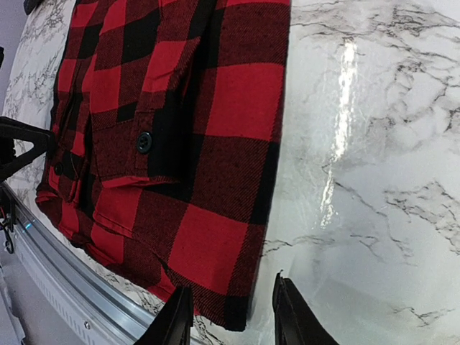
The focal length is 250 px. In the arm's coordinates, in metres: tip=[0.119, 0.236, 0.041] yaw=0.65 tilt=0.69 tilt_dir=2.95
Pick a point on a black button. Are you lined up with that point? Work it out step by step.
Black button: at (144, 140)
Going straight down, the gripper lands at: (252, 274)
Gap right in the picture ≈ -0.057 m
Gap up in the picture ≈ 0.071 m
Picture right, in the arm's axes = (cos(yaw), sin(yaw)) = (cos(0.65), sin(0.65)) = (0.796, 0.605)
Picture up, in the arm's axes = (-sin(yaw), cos(yaw)) = (-0.605, 0.796)
Move = gap right * picture right + gap up * picture up = -0.057 * (0.796, 0.605) + 0.071 * (-0.605, 0.796) = (-0.088, 0.022) m
New position = tip + move = (0.119, 0.236) + (-0.088, 0.022) = (0.031, 0.258) m
Distance to move = sqrt((-0.088)^2 + 0.022^2) = 0.091 m
Lined up (within 0.02 m)? 0.091 >= 0.02, so no
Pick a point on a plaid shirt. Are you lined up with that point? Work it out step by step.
Plaid shirt: at (157, 183)
Going straight down, the gripper lands at: (252, 274)
Gap right in the picture ≈ -0.051 m
Gap up in the picture ≈ 0.047 m
Picture right, in the arm's axes = (cos(yaw), sin(yaw)) = (cos(0.65), sin(0.65)) = (0.796, 0.605)
Picture up, in the arm's axes = (-sin(yaw), cos(yaw)) = (-0.605, 0.796)
Move = gap right * picture right + gap up * picture up = -0.051 * (0.796, 0.605) + 0.047 * (-0.605, 0.796) = (-0.069, 0.007) m
New position = tip + move = (0.119, 0.236) + (-0.069, 0.007) = (0.050, 0.243) m
Distance to move = sqrt((-0.069)^2 + 0.007^2) = 0.069 m
Lined up (within 0.02 m)? 0.069 >= 0.02, so no
